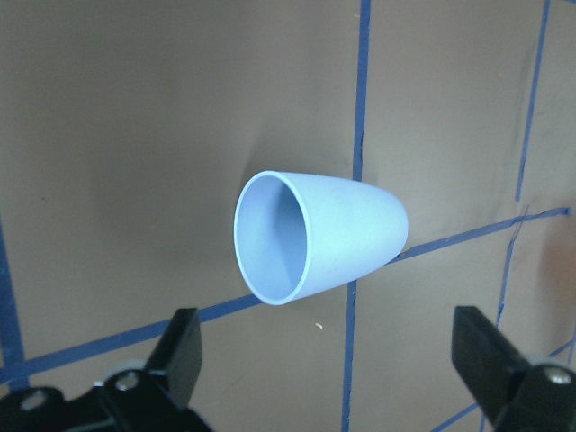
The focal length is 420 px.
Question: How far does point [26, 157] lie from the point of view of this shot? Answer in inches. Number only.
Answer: 8.3

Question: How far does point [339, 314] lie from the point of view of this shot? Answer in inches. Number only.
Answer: 14.2

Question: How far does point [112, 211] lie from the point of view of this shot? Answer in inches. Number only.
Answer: 9.4

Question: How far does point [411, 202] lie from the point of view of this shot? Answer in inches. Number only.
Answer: 14.9

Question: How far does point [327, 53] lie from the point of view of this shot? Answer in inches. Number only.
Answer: 11.6

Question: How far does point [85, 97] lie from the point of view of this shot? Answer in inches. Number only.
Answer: 8.6

